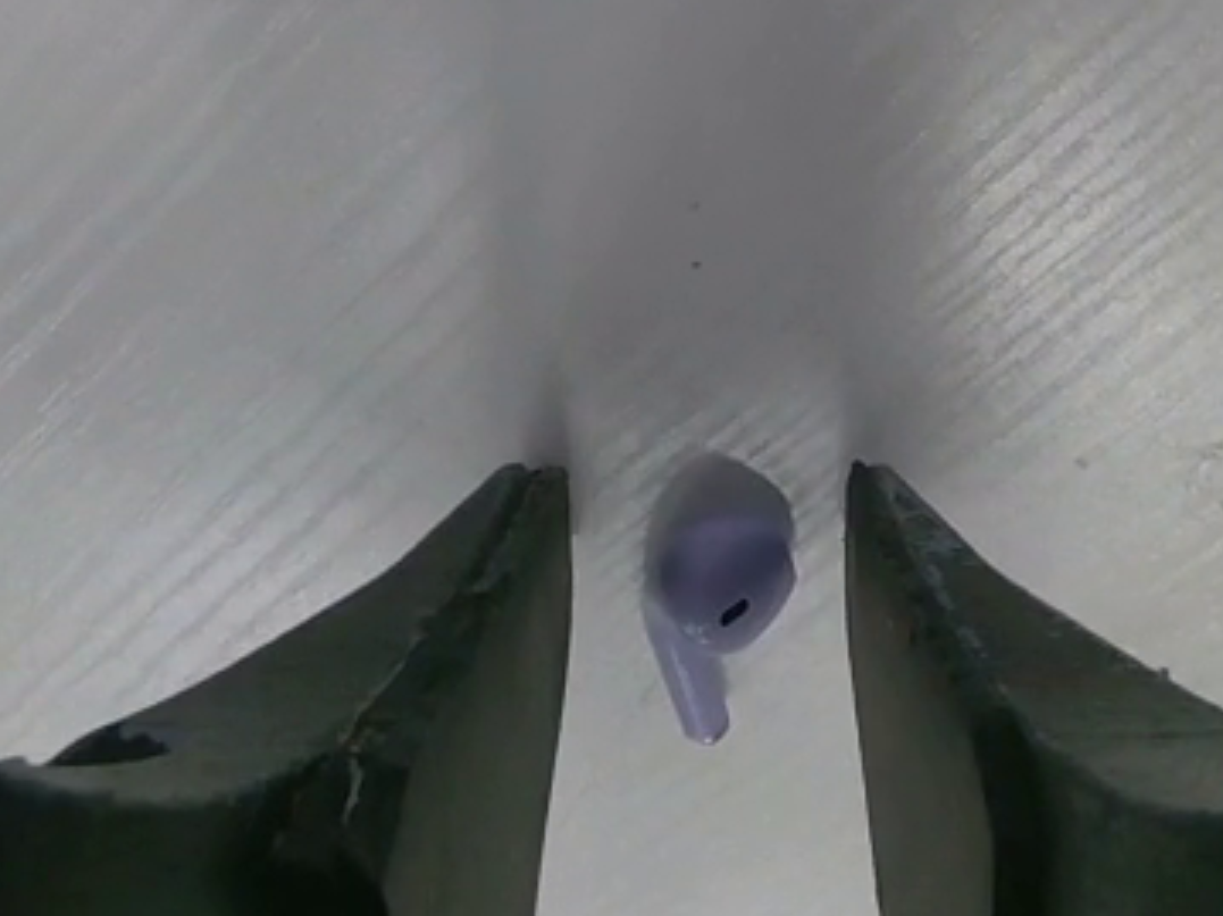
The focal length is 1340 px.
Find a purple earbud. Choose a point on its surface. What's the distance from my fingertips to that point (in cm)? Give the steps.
Where the fingertips would meet: at (704, 492), depth ~ 14.9 cm
Purple earbud: at (720, 529), depth ~ 15.0 cm
Forward = object depth - fingertip depth = 15.0 - 14.9 = 0.1 cm
Right of the fingertips ~ 0.2 cm
Down from the fingertips ~ 0.4 cm
Distance = sqrt(forward**2 + right**2 + down**2) = sqrt(0.1**2 + 0.2**2 + 0.4**2) = 0.5 cm
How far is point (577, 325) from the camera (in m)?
0.14
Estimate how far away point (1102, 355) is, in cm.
14.2
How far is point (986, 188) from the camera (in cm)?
13.4
